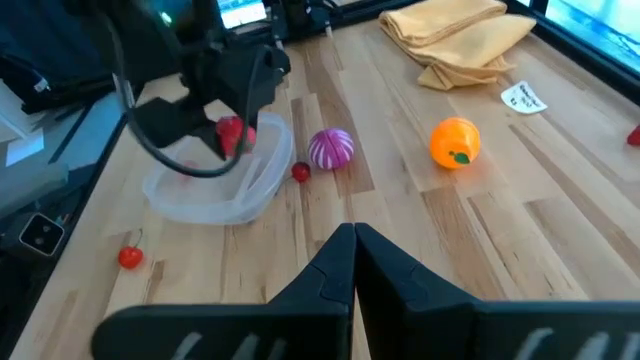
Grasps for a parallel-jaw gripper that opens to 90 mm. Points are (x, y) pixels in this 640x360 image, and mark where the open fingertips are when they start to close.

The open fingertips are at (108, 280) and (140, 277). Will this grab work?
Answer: No

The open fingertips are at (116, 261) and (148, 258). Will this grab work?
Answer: Yes

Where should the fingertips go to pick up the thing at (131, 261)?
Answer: [[116, 275], [148, 243]]

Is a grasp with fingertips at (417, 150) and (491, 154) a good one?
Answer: Yes

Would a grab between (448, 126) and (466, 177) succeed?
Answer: Yes

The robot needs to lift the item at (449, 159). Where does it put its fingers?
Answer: [[423, 146], [485, 149]]

